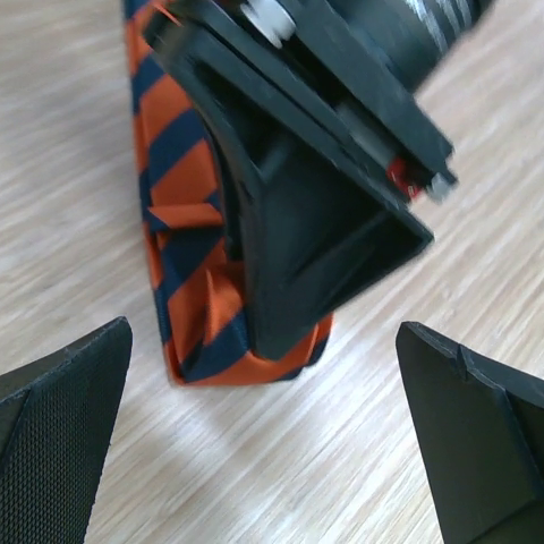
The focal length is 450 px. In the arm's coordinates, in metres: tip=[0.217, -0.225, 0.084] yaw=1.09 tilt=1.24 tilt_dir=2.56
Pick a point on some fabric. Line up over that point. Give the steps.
Fabric: at (197, 283)
Where the gripper would land: (256, 338)
Error right in the picture ≈ -0.018 m
Error up in the picture ≈ 0.035 m
Picture right, in the arm's axes = (cos(yaw), sin(yaw)) = (cos(1.09), sin(1.09)) = (0.462, 0.887)
Picture up, in the arm's axes = (-sin(yaw), cos(yaw)) = (-0.887, 0.462)
Move = error right * picture right + error up * picture up = -0.018 * (0.462, 0.887) + 0.035 * (-0.887, 0.462) = (-0.039, 0.000) m
Target = tip + move = (0.217, -0.225) + (-0.039, 0.000) = (0.178, -0.225) m
Length of the move = sqrt((-0.039)^2 + 0.000^2) = 0.039 m
Lined up before moving (within 0.02 m)? 0.039 >= 0.02, so no
